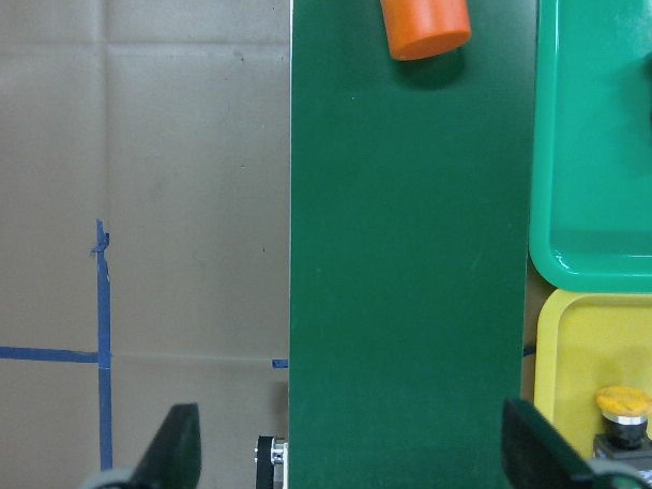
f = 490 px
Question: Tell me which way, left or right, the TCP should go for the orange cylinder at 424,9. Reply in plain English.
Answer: To line up with the orange cylinder at 424,9, the gripper must shift right.

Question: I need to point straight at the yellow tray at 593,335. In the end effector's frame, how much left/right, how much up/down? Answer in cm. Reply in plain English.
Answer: The in-plane displacement from the gripper axis to the yellow tray at 593,335 amounts to 20.3 cm right and 3.9 cm down.

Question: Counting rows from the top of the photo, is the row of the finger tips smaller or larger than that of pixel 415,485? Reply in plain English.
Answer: The row number is smaller for the finger tips.

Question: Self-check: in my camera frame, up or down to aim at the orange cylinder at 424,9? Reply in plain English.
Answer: In the camera picture, the vertical way to aim at the orange cylinder at 424,9 is up.

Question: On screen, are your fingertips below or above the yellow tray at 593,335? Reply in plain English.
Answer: In the picture, the fingertips are below the yellow tray at 593,335.

